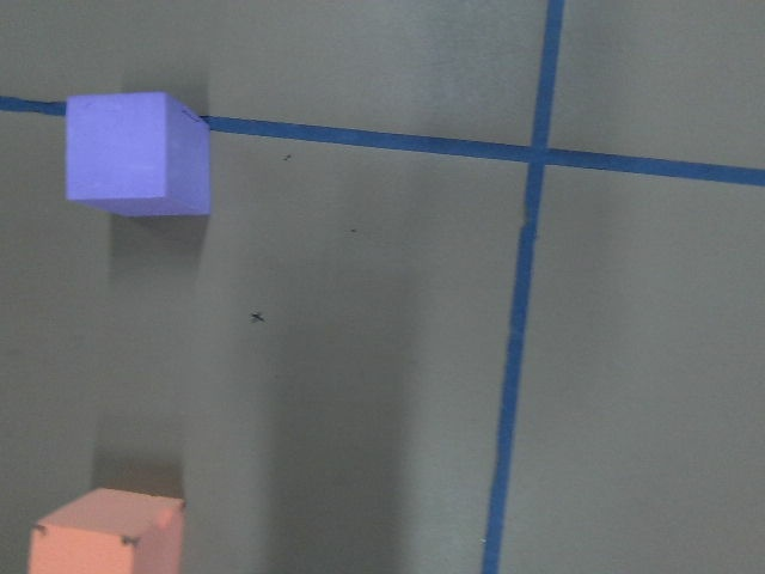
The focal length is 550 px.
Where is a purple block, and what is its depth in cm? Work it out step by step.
Location: (136, 146)
Edges: (67, 154), (208, 154)
Apparent span = 208 - 67 = 141 px
Physical span ≈ 8.0 cm
Distance = focal length * physical span / apparent span = 550 * 8.0 / 141 = 31.2 cm
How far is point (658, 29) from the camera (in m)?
0.344
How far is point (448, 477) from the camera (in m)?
0.347
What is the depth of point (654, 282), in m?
0.340
